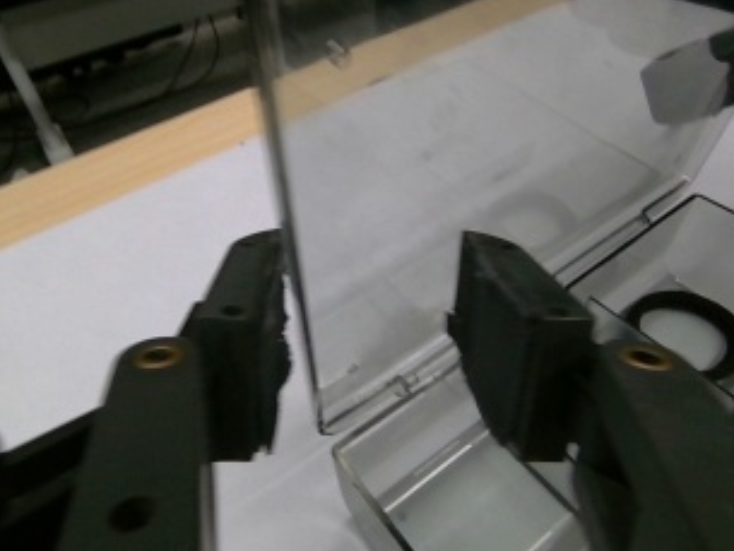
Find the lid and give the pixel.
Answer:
(289, 198)

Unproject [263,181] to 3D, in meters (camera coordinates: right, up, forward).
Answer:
(-0.061, 0.056, 0.304)

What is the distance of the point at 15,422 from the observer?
0.201 metres

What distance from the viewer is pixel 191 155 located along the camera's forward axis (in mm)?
360

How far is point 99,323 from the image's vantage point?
23.4 centimetres

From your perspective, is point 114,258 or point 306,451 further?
point 114,258

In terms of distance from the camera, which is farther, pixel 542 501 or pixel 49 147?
pixel 49 147

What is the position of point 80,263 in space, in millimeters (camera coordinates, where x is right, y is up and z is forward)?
(-149, 6, 261)

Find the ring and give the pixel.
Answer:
(730, 347)

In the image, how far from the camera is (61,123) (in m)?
1.518

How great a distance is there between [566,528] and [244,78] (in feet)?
5.720

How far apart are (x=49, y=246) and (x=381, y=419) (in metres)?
0.217

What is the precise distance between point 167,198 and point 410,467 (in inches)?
8.07

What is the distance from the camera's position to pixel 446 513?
0.176 meters

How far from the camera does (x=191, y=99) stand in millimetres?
1601

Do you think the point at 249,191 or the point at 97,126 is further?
the point at 97,126

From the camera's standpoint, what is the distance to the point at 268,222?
0.279 meters

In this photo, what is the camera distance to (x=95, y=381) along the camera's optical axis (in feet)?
0.701

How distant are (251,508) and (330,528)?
1.12 inches
